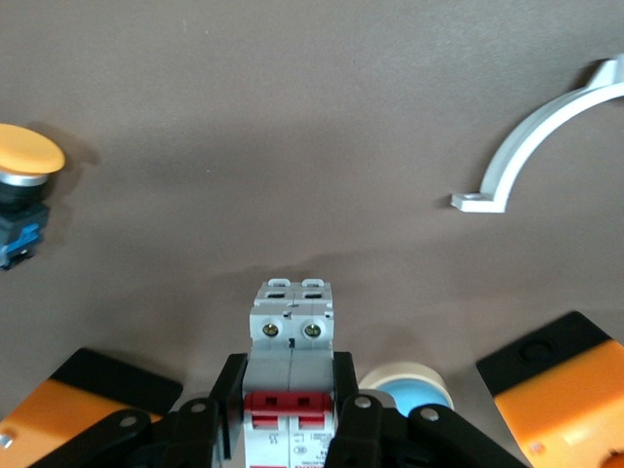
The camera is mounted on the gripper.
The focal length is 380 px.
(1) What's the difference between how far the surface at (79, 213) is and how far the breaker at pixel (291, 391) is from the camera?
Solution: 8.3 centimeters
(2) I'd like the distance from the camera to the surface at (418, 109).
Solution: 19.6 centimeters
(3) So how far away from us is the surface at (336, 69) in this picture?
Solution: 19.1 centimeters
